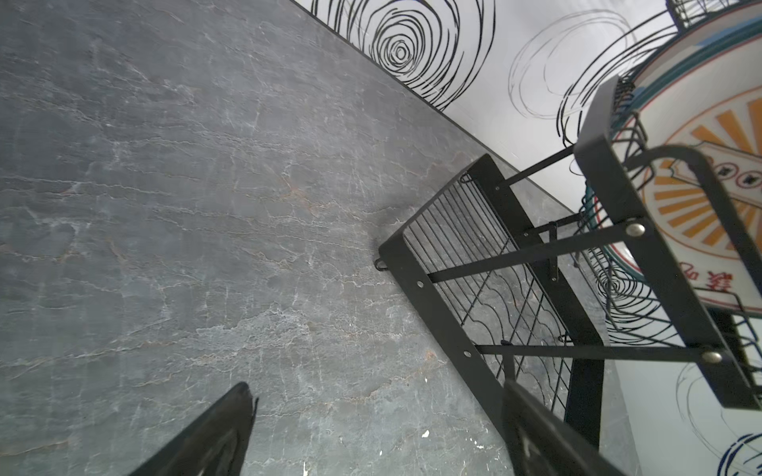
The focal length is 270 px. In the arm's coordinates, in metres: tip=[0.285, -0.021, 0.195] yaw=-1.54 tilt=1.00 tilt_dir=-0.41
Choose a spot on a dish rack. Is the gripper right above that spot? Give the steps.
Dish rack: at (437, 317)
Spot straight below the gripper: (263, 372)
Offset right in the image ≈ 0.175 m
Offset up in the image ≈ 0.053 m
Image right, in the arm's axes = (cos(yaw), sin(yaw)) = (cos(-1.54), sin(-1.54)) = (0.031, -1.000)
Image up, in the arm's axes = (-sin(yaw), cos(yaw)) = (1.000, 0.031)
Move = offset right × image right + offset up × image up = 0.175 × (0.031, -1.000) + 0.053 × (1.000, 0.031) = (0.058, -0.173) m
Target = tip + move = (0.285, -0.021) + (0.058, -0.173) = (0.343, -0.194) m
Length of the move = √(0.058² + (-0.173)²) = 0.182 m
Lined up (within 0.02 m)? 0.182 ≥ 0.02, so no
